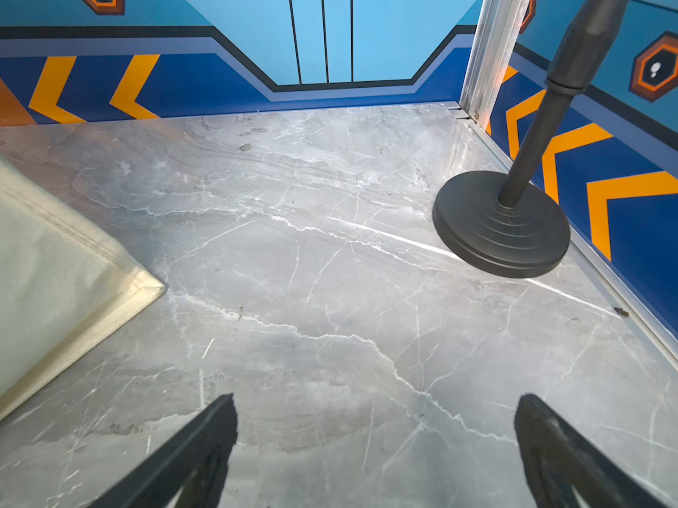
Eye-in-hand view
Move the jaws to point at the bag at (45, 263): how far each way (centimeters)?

16.0 cm left; 2.1 cm up

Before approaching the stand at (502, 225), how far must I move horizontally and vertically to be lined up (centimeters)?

9.9 cm right; 0.2 cm up

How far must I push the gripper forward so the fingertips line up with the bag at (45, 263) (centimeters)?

around 5.5 cm

